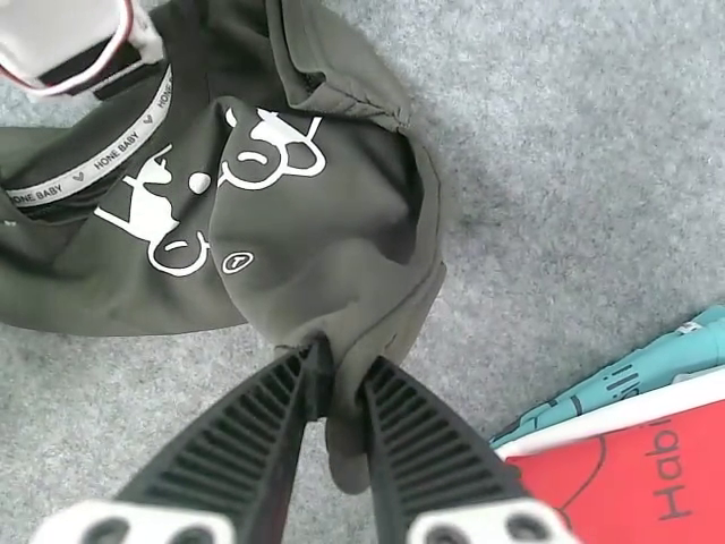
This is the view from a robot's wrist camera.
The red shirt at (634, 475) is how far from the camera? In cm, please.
Looks like 26.7 centimetres.
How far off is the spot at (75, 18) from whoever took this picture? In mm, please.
Depth: 153 millimetres.
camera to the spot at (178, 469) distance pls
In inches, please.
That's 3.3 inches.
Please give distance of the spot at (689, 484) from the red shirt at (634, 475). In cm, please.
That's roughly 2.9 centimetres.
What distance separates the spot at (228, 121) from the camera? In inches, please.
Approximately 8.7 inches.
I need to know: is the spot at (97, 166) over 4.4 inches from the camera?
Yes.
